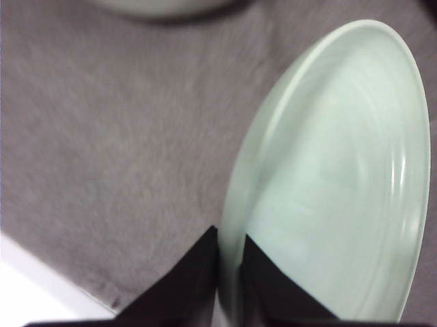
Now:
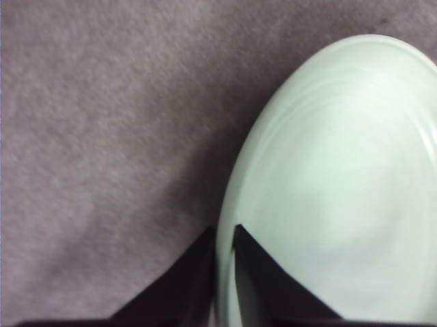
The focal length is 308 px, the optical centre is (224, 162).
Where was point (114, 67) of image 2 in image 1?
[101, 118]
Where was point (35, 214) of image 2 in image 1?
[67, 195]
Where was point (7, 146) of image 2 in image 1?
[53, 163]
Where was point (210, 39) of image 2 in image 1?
[149, 95]
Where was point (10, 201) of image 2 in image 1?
[55, 190]
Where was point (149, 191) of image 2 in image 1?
[123, 178]
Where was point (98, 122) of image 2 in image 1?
[95, 146]
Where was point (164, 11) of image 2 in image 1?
[123, 87]
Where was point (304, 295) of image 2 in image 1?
on the gripper
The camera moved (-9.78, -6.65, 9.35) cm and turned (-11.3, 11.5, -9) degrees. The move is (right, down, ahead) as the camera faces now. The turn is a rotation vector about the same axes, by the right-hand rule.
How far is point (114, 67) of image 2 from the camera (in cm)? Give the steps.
Same point in image 1: (101, 118)
Lens distortion: small
Corrected for the turn = (101, 118) rotated by (11.3, -11.5, 9) degrees = (27, 17)
Disparity in x = 27 - 114 = -87 px
Pixels from centre = 27 - 224 = -197 px
Depth = (focal length * move right - pixels from centre * move ahead) / disparity = (308 * (-9.78) - (-197) * 9.35) / (-87) = (-3012.24 - (-1841.95)) / (-87) = -1170.29 / (-87) = 13.5 cm
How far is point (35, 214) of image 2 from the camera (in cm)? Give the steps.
Same point in image 1: (67, 195)
Lens distortion: small
Corrected for the turn = (67, 195) rotated by (11.3, -11.5, 9) degrees = (-21, 100)
Disparity in y = 100 - 214 = -114 px
Pixels from centre = 100 - 162 = -62 px
Depth = (focal length * move down - pixels from centre * move ahead) / disparity = (308 * (-6.65) - (-62) * 9.35) / (-114) = (-2048.2 - (-579.7)) / (-114) = -1468.5 / (-114) = 12.9 cm
